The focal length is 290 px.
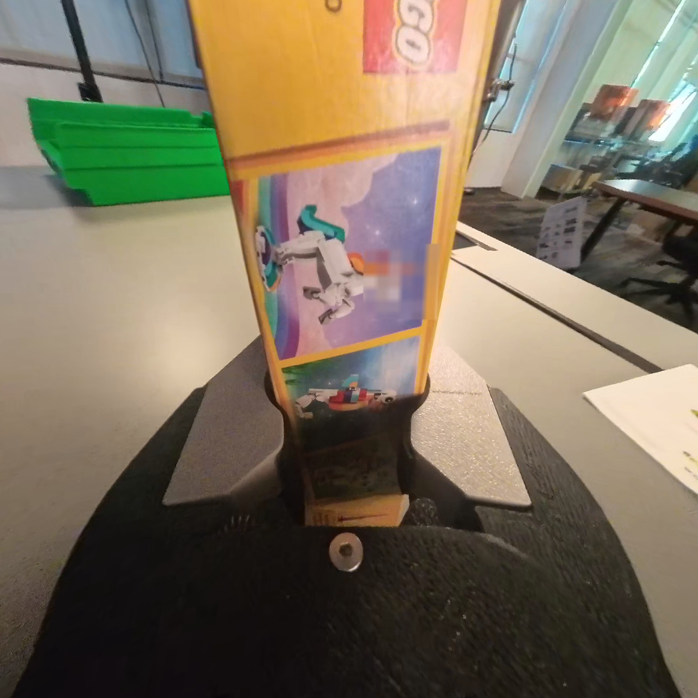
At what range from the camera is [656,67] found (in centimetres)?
428.4

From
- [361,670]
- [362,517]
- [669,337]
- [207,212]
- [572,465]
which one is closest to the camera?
[361,670]

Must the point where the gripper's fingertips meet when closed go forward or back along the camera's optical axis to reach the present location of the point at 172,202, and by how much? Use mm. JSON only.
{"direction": "forward", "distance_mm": 335}

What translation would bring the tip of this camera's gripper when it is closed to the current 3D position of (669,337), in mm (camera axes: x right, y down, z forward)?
(412, -1, 223)

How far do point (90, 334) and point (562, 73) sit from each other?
5.759 m

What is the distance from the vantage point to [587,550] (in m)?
0.054

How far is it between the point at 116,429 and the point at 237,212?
19.9cm

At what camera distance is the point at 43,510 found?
15.1cm

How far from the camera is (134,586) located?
0.049 metres

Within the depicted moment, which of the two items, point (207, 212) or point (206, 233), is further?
point (207, 212)

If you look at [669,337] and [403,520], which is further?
[669,337]

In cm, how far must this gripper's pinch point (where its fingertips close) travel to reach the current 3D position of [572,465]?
20.1

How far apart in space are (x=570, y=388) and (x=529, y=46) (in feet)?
17.234

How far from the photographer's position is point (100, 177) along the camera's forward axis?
0.417 metres

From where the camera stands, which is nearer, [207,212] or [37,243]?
[37,243]

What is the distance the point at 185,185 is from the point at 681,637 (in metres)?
0.703

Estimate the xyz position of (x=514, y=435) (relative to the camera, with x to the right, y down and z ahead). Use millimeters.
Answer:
(43, 22, 76)

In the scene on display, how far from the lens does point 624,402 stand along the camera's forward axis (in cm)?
27.0

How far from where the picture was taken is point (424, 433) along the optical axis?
0.077 m

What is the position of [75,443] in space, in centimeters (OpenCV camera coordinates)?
(-16.7, 5.8, 17.8)

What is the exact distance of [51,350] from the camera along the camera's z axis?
0.228 m

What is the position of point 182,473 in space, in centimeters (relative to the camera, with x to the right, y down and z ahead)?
(-3.8, 2.9, 6.7)

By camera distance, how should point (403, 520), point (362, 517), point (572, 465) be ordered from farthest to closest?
point (572, 465)
point (362, 517)
point (403, 520)

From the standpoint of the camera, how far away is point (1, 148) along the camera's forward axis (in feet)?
6.039

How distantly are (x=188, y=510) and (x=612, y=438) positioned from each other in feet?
1.014

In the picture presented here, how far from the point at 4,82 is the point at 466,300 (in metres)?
2.965

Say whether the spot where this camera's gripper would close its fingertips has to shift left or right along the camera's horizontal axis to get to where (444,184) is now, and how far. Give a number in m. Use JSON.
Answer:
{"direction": "right", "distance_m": 0.020}
